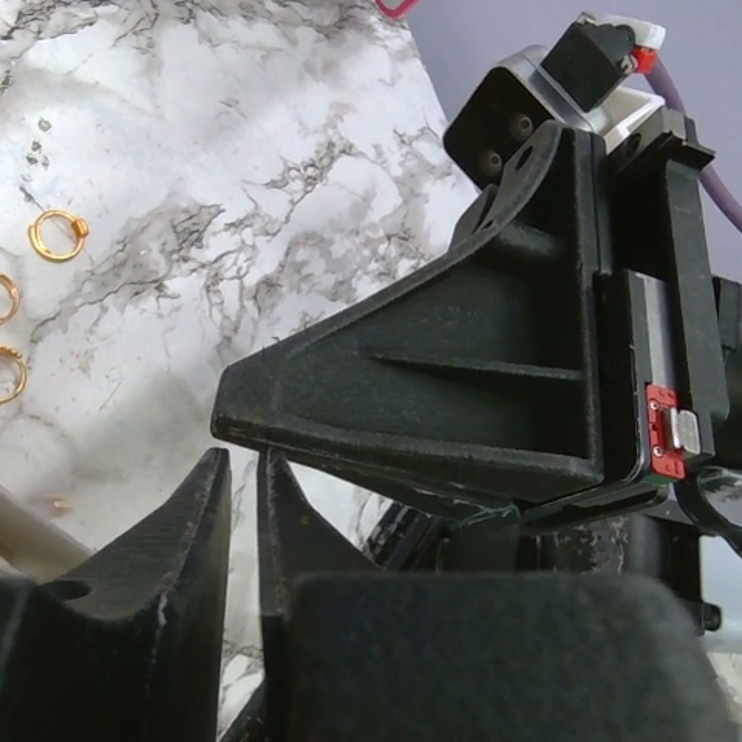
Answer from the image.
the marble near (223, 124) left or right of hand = Left.
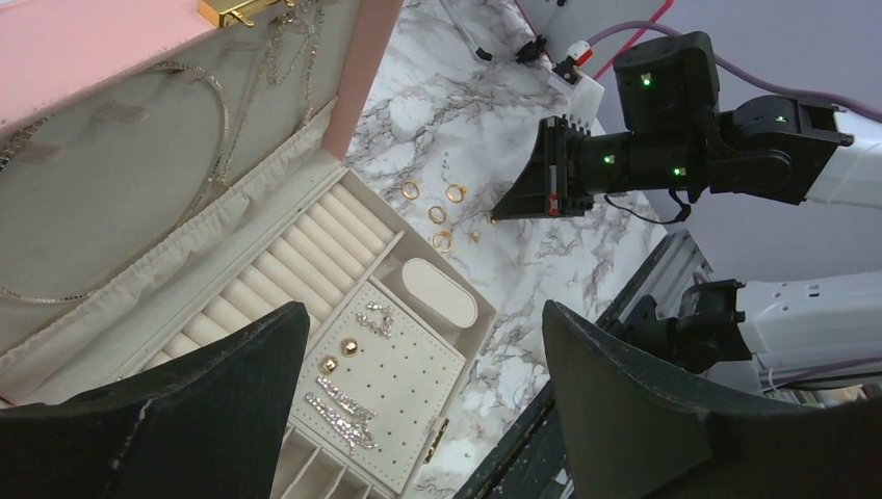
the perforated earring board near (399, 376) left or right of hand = Left.
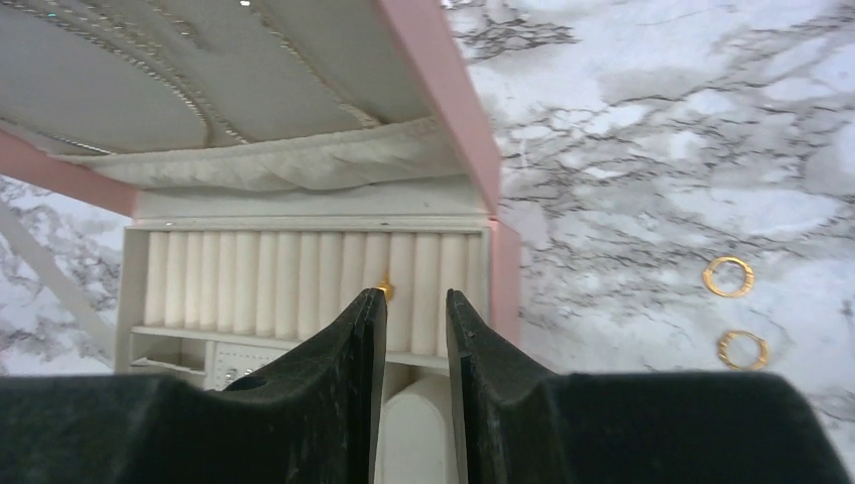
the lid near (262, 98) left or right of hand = Left.
